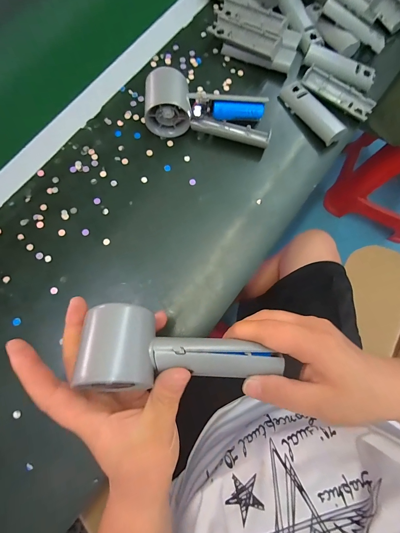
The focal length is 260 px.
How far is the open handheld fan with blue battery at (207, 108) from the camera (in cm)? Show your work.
Edges: (144, 101), (264, 112)
True size ≈ 15.6 cm
Size in the image = sqrt((264 - 144)^2 + (112 - 101)^2) = 121 px
Distance = focal length * true size / size in the image = 260 * 15.6 / 121 = 33.5 cm
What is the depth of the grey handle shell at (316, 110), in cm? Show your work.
Edges: (284, 86), (339, 139)
True size ≈ 10.5 cm
Size in the image = sqrt((339 - 284)^2 + (139 - 86)^2) = 76 px
Distance = focal length * true size / size in the image = 260 * 10.5 / 76 = 35.9 cm
